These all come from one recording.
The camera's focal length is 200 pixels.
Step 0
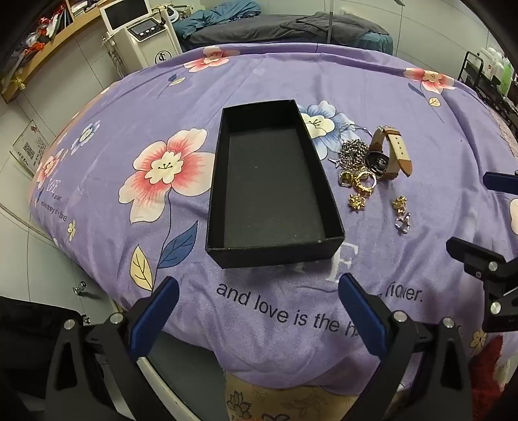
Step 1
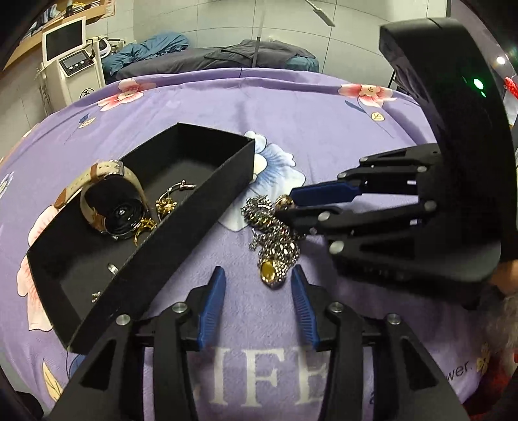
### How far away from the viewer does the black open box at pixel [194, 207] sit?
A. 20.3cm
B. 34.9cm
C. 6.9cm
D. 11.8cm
D

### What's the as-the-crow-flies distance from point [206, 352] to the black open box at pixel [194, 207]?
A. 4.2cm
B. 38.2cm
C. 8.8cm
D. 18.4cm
C

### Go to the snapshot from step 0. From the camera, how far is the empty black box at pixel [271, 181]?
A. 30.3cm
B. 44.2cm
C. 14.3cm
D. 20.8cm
D

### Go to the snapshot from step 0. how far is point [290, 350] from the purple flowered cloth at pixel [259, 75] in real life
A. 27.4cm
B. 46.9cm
B

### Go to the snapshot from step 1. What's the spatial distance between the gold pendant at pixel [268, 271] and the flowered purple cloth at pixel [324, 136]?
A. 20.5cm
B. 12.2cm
A

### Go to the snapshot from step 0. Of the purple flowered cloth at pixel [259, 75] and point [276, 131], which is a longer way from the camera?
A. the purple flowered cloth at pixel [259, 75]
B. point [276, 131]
A

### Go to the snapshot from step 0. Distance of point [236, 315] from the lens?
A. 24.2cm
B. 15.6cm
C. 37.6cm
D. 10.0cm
B

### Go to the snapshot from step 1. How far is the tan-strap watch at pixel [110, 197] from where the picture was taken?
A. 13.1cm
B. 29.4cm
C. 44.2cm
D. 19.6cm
A

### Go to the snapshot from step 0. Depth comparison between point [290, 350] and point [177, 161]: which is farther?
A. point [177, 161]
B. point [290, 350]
A

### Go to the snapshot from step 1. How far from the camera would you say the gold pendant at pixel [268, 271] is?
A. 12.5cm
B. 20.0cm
A

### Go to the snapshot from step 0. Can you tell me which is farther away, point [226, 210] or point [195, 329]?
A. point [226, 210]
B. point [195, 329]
A

